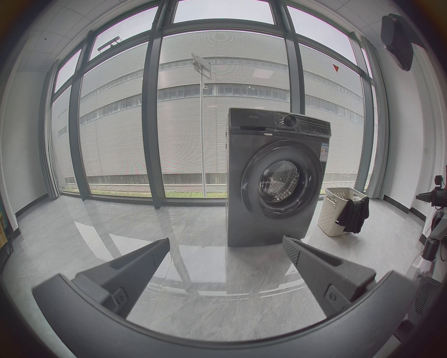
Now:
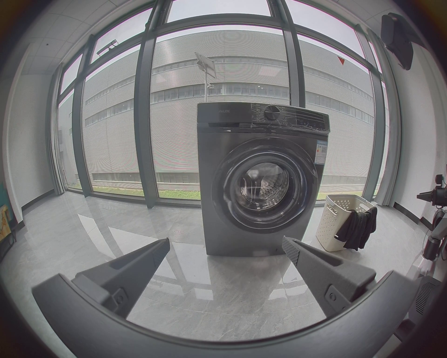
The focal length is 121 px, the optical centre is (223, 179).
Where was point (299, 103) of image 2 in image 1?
[300, 107]
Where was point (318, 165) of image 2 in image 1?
[322, 162]
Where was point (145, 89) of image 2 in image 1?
[153, 89]
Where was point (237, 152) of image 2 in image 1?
[263, 151]
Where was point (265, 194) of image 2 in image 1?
[281, 187]
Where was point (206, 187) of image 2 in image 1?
[235, 182]
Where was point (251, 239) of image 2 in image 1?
[269, 227]
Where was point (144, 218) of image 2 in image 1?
[154, 219]
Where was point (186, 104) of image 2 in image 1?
[195, 105]
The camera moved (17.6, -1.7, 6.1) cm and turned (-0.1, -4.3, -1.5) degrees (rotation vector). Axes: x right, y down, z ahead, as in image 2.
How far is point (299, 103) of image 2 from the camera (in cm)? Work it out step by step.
Same point in image 1: (300, 107)
Lens distortion: too large to triangulate
Depth ≈ 80.2 cm
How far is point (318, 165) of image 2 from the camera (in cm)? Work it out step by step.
Same point in image 1: (322, 162)
Lens distortion: too large to triangulate
Depth ≈ 46.4 cm
